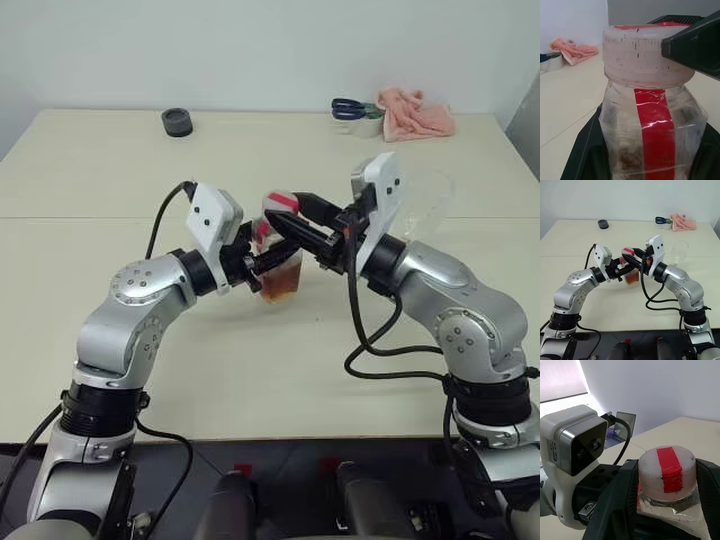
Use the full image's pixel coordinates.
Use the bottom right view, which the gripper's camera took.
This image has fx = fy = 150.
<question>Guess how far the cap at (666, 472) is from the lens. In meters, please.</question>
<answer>The cap at (666, 472) sits about 0.085m away.</answer>
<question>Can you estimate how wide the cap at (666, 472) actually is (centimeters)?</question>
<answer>Roughly 3.6cm.</answer>
